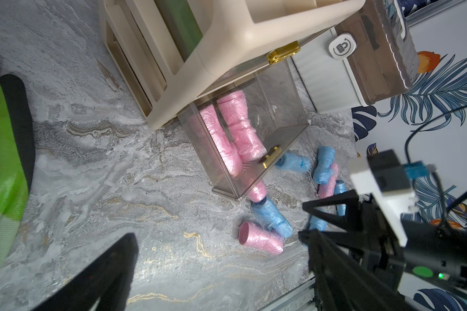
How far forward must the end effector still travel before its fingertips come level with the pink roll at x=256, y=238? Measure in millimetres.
About 174 millimetres.
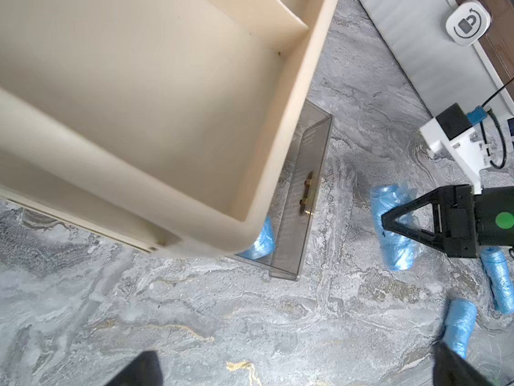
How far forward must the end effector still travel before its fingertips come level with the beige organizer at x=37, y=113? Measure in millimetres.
About 13 millimetres.
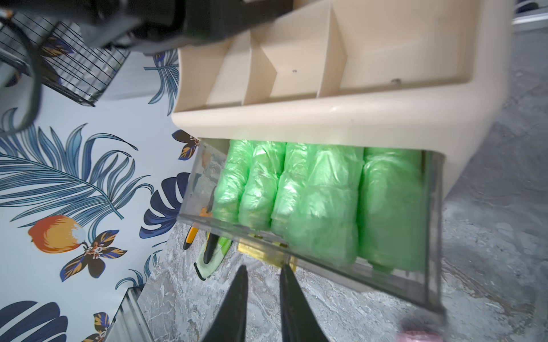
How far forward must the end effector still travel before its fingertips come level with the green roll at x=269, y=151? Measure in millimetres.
About 71 millimetres.
